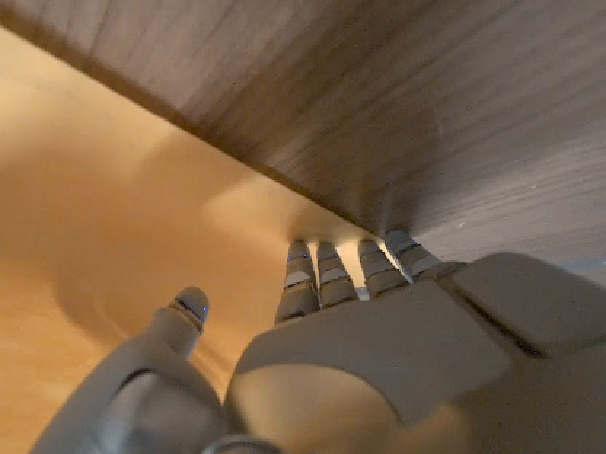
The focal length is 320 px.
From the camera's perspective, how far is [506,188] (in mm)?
142

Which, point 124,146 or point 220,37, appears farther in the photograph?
point 124,146

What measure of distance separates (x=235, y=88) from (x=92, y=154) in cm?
5.4

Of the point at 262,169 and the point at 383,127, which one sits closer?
the point at 383,127

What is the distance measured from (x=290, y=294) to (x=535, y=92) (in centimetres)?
9.4

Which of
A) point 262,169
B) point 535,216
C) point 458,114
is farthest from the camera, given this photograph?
point 535,216

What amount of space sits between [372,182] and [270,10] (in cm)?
8.1

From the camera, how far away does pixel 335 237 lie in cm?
16.7

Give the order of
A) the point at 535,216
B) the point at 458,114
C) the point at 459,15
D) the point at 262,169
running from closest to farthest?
1. the point at 459,15
2. the point at 458,114
3. the point at 262,169
4. the point at 535,216

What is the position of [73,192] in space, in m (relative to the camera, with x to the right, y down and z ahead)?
(-0.085, -0.012, 0.114)

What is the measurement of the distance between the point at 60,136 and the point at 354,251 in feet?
0.449

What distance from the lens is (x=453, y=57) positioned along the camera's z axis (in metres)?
0.087

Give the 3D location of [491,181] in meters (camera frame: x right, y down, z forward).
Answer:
(0.076, -0.017, 0.137)

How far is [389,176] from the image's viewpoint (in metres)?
0.137

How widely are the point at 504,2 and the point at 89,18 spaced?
99 millimetres

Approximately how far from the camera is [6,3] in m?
0.076

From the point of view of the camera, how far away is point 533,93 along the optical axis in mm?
97

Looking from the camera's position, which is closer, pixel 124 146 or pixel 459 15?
pixel 459 15

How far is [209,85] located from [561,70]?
97 mm

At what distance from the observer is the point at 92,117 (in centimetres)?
9.7

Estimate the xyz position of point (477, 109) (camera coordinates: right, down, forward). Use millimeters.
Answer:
(53, -33, 103)

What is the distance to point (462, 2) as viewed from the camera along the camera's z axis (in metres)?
0.074

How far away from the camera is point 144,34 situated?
0.272 ft
